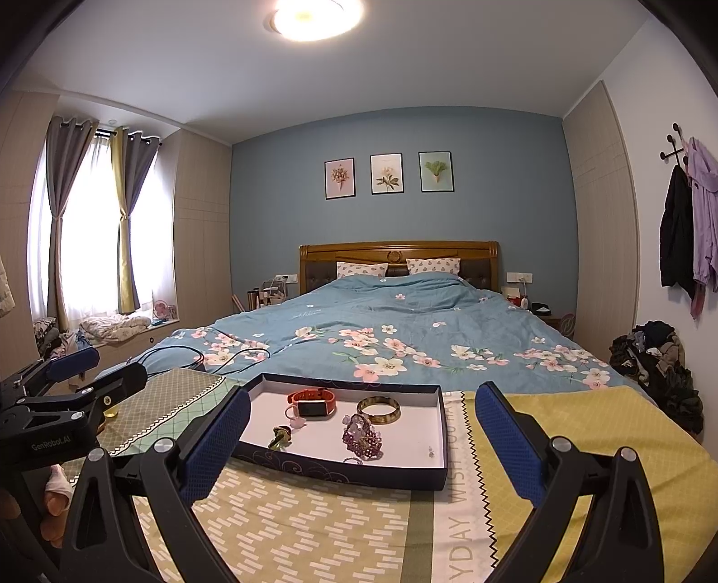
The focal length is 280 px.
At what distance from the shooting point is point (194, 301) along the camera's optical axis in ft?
7.92

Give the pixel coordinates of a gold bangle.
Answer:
(379, 409)

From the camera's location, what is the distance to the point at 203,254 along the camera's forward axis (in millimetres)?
2536

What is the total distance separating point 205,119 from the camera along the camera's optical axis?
204.3cm

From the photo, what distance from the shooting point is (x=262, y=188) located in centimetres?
275.5

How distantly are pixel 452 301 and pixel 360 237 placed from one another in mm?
1135

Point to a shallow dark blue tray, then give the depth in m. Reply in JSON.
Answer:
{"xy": [341, 470], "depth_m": 0.229}

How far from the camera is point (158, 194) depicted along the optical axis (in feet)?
7.00

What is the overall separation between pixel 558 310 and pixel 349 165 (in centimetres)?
242.6

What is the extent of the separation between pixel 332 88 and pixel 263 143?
1139mm

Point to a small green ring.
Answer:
(280,435)

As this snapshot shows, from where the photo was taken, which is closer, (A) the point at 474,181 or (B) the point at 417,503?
(B) the point at 417,503

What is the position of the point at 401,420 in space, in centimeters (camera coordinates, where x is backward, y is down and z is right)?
(-35.1, 17.7, 5.8)

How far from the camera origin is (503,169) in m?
2.12

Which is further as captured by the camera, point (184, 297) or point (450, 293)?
point (184, 297)

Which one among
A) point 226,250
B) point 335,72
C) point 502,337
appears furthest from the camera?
point 226,250

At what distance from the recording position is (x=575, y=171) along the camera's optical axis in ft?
6.01

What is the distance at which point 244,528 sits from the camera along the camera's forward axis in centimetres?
16.1

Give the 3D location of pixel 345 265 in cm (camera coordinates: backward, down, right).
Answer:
(-240.6, -22.9, -11.3)

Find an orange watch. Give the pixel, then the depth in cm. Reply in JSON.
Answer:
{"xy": [312, 403], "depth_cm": 36.1}

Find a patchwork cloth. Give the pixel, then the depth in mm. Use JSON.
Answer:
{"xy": [314, 531], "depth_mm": 168}

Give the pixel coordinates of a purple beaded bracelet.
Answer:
(361, 438)

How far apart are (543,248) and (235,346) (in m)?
2.50
